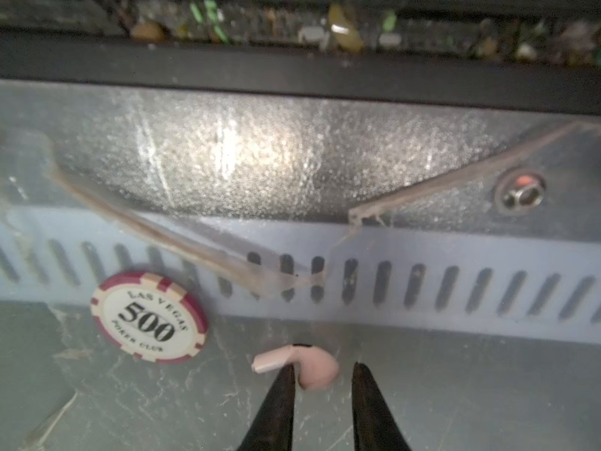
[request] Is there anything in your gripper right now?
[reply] No, the gripper's fingers are open with nothing held between them.
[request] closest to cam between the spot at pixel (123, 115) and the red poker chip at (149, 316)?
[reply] The spot at pixel (123, 115).
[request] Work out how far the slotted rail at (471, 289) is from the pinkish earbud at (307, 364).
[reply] 66 mm.
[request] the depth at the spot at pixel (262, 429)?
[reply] 62 mm.
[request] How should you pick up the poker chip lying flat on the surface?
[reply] Grip it gently by its edges.
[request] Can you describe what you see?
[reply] A red and white Las Vegas poker chip and a small pink item that looks like an earbud lie on a scuffed grey surface beside a pale slotted strip and a shiny metal panel, with dark gripper tips at the bottom.
